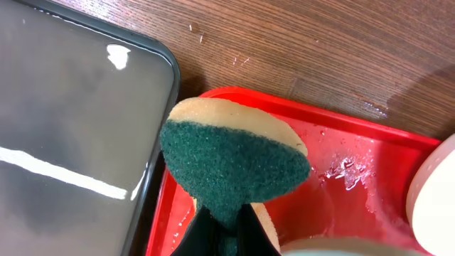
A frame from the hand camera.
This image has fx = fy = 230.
In the real world, how wide is the green-and-tan sponge (cm)? 5.3
Depth estimate for the green-and-tan sponge, please. [cm] 8.6
